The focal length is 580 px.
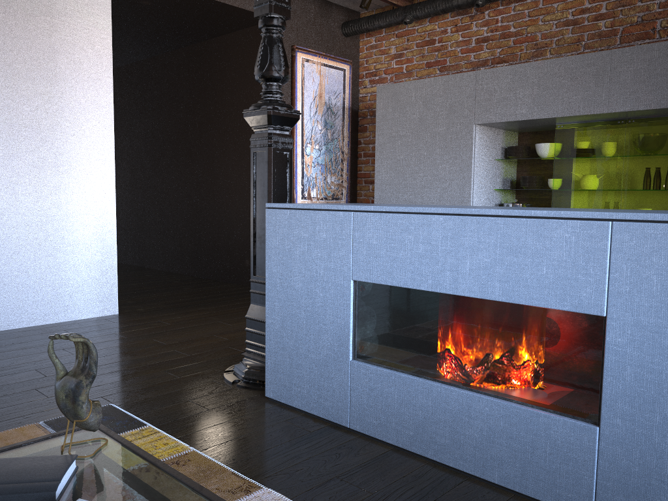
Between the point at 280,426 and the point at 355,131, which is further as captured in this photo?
the point at 355,131

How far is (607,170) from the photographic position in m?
3.97

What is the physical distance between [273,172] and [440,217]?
1060 mm

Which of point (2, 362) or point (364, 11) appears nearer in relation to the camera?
point (2, 362)

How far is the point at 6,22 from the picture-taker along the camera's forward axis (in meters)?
3.54

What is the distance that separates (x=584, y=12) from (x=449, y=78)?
1.12 metres

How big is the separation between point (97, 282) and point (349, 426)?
2634 mm

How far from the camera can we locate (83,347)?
1.02m

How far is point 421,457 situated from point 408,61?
436 cm

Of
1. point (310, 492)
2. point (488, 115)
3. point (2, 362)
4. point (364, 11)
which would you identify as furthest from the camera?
point (364, 11)

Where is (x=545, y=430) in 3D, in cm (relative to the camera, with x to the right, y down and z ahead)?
(59, 50, 163)

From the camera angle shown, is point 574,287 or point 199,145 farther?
point 199,145

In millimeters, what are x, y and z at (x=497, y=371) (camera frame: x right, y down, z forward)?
(492, 353, 1741)

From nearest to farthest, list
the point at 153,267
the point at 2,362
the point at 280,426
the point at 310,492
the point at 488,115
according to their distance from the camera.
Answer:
the point at 310,492 < the point at 280,426 < the point at 2,362 < the point at 488,115 < the point at 153,267

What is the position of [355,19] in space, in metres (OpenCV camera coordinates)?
(0.21, -2.26, 5.57)

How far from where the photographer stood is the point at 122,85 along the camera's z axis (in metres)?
7.04

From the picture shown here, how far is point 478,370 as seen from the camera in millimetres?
1785

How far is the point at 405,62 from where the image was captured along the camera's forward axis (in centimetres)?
550

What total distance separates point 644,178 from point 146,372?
3.30 m

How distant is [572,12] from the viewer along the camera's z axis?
14.5 feet

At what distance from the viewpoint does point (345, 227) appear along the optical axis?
2102 mm

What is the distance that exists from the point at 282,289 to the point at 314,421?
535mm

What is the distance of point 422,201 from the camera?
4.62m
